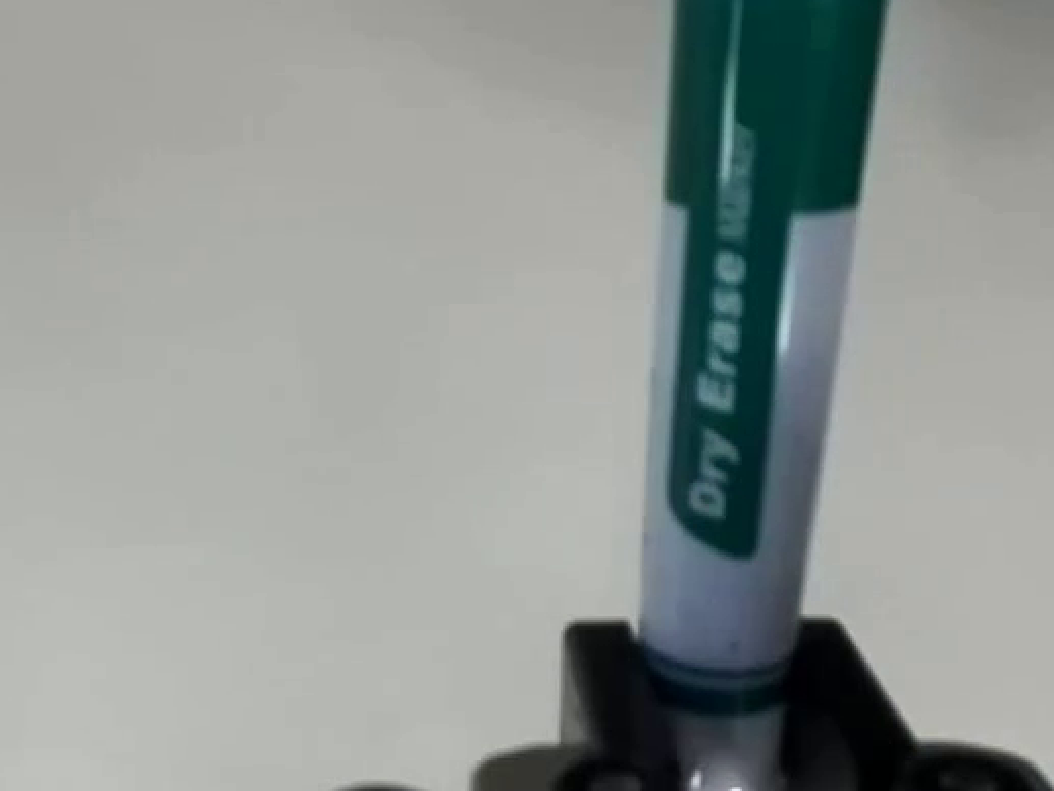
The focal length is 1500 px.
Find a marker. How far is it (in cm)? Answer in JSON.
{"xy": [757, 284], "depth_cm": 13.1}
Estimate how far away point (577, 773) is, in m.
0.130
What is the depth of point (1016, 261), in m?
0.554
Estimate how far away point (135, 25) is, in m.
0.460
